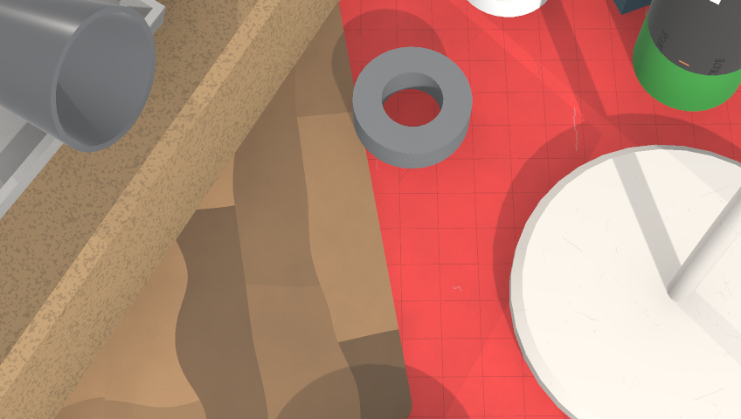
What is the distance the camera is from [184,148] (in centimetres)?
58.0

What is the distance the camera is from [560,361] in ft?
1.937

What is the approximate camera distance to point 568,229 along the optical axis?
61.6 centimetres

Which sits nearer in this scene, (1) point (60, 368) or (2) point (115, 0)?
(1) point (60, 368)

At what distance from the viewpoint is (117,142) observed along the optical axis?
2.134 ft

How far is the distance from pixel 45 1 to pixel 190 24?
5.22 inches

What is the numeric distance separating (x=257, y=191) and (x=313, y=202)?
0.098 feet

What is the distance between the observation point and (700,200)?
2.042 ft

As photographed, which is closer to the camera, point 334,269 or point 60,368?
point 60,368

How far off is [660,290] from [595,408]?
0.069m

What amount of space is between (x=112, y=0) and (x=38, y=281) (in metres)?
0.152

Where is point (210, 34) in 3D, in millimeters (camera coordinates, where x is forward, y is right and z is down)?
(676, -87, -96)

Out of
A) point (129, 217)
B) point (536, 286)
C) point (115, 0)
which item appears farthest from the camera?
point (115, 0)

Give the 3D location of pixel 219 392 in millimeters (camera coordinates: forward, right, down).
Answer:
(600, -73, 89)

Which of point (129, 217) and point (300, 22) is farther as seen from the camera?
point (300, 22)

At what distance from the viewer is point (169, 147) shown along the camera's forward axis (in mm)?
570

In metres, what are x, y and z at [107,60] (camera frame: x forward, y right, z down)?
(0.594, -0.126, -0.071)

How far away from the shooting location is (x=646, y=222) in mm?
618

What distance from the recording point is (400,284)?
2.047 ft

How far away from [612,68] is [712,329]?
0.517 ft

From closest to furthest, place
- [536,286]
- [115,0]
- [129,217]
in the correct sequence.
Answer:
[129,217] → [536,286] → [115,0]

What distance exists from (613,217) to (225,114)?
200mm

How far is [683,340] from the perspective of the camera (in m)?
0.594
